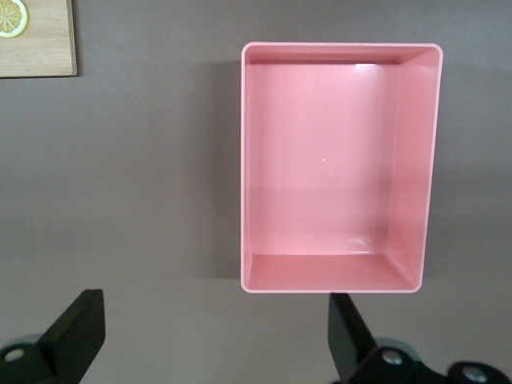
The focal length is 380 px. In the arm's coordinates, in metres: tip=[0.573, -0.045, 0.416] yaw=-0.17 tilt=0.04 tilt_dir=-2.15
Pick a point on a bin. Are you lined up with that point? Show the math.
Bin: at (243, 169)
Where the gripper would land: (239, 159)
Offset right in the image: about 0.008 m
Offset up in the image: about 0.002 m
Image right, in the arm's axes = (cos(yaw), sin(yaw)) = (cos(-0.17), sin(-0.17)) = (0.986, -0.169)
Image up, in the arm's axes = (-sin(yaw), cos(yaw)) = (0.169, 0.986)
Move = offset right * image right + offset up * image up = 0.008 * (0.986, -0.169) + 0.002 * (0.169, 0.986) = (0.008, 0.001) m
New position = tip + move = (0.573, -0.045) + (0.008, 0.001) = (0.581, -0.044) m
Length of the move = sqrt(0.008^2 + 0.001^2) = 0.008 m
Lined up (within 0.02 m)? 0.008 < 0.02, so yes
